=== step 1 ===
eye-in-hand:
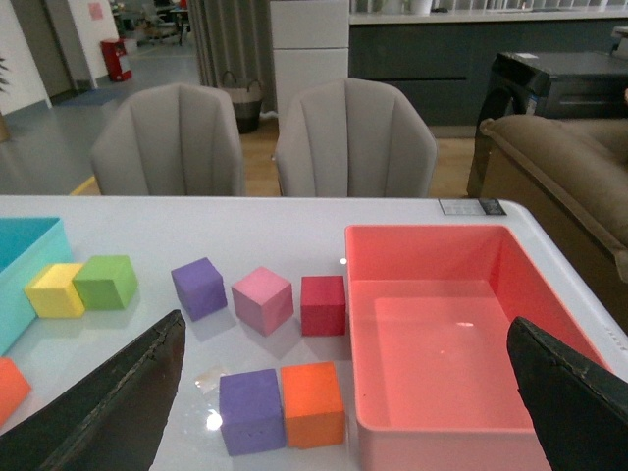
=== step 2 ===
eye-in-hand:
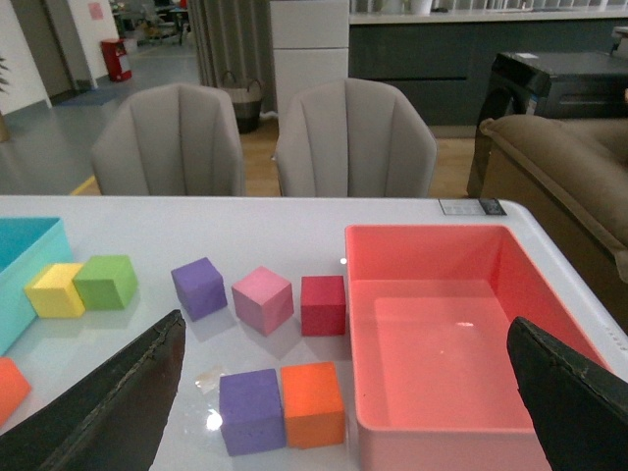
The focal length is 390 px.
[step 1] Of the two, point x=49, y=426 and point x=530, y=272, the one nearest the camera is point x=49, y=426.
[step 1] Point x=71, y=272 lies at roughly 587 mm from the camera.
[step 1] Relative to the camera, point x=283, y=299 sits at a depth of 556 mm.
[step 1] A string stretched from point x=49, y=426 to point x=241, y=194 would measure 1084 mm.
